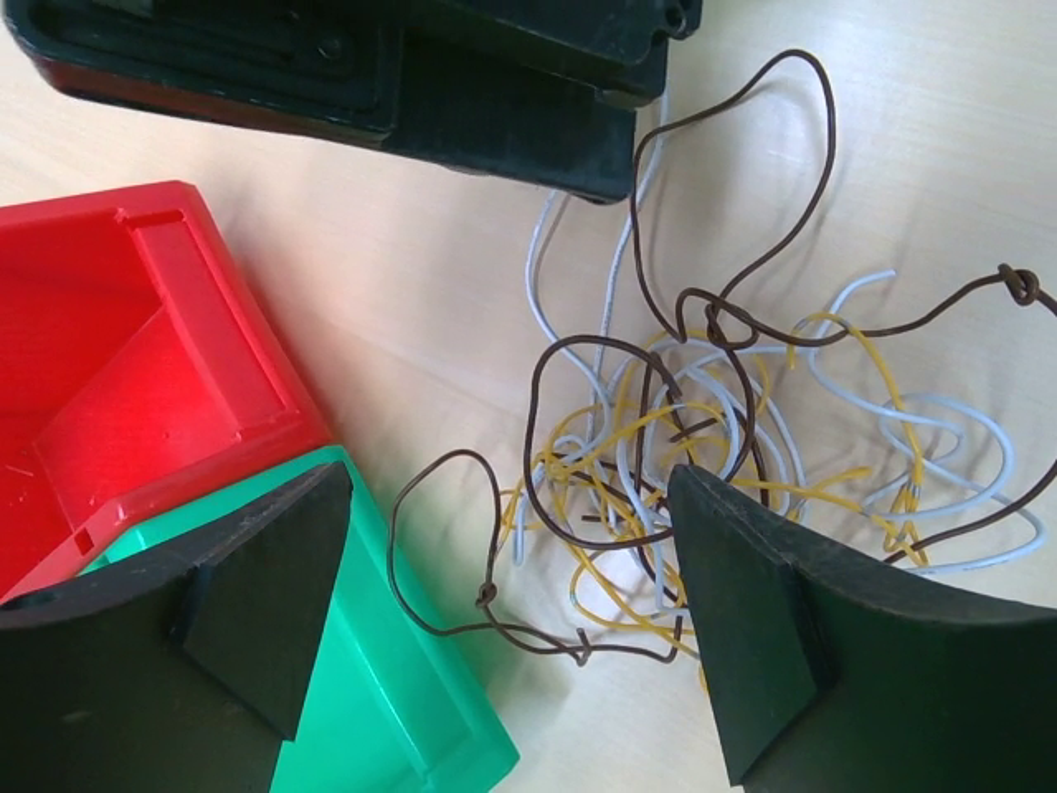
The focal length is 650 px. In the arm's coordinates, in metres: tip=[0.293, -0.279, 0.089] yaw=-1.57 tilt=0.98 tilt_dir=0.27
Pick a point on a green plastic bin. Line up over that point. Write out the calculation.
Green plastic bin: at (398, 717)
Spot straight below the gripper: (592, 462)
Error right in the picture ≈ -0.050 m
Error up in the picture ≈ -0.075 m
Picture right, in the arm's axes = (cos(yaw), sin(yaw)) = (cos(-1.57), sin(-1.57)) = (0.001, -1.000)
Picture up, in the arm's axes = (-sin(yaw), cos(yaw)) = (1.000, 0.001)
Move = error right * picture right + error up * picture up = -0.050 * (0.001, -1.000) + (-0.075) * (1.000, 0.001) = (-0.075, 0.050) m
Target = tip + move = (0.293, -0.279) + (-0.075, 0.050) = (0.218, -0.229) m
Length of the move = sqrt((-0.075)^2 + 0.050^2) = 0.090 m
Already lined up (within 0.02 m)? 0.090 >= 0.02, so no
